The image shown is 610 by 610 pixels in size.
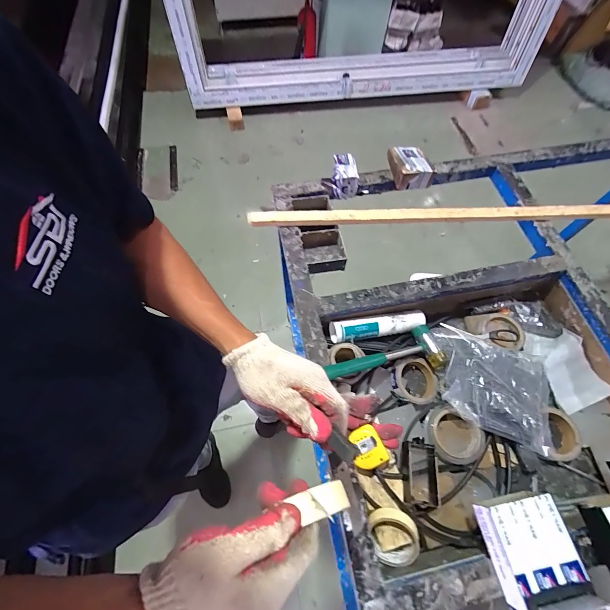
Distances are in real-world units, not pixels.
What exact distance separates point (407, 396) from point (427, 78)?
2461 millimetres

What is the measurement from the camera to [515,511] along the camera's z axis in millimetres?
460

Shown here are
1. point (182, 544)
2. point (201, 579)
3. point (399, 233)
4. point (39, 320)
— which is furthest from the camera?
point (399, 233)

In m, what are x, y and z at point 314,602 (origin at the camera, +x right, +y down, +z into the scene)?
(0.034, 1.026, 1.080)

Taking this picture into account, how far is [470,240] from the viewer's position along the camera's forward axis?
5.489 ft

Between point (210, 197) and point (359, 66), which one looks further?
point (359, 66)

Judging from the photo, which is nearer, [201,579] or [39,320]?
[39,320]

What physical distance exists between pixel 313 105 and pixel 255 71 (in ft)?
1.45

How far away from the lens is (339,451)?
31.8 centimetres

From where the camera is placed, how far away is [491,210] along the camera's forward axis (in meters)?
0.76

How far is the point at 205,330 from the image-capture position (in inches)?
14.47

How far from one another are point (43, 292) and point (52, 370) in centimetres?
6.0

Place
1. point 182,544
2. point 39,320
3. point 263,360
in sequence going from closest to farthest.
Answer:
1. point 39,320
2. point 182,544
3. point 263,360

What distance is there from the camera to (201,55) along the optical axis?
195.5cm

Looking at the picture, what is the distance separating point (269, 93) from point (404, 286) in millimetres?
2029

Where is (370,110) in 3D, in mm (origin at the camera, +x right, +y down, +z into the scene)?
(469, -1403, 2256)

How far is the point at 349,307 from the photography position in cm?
65.7

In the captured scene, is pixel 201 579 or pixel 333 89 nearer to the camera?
pixel 201 579

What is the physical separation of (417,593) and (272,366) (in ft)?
1.38

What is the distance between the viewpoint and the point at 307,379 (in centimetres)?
33.9

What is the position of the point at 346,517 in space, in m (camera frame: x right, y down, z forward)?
(0.065, 0.334, 0.492)

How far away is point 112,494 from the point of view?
363mm

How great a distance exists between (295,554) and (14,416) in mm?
229
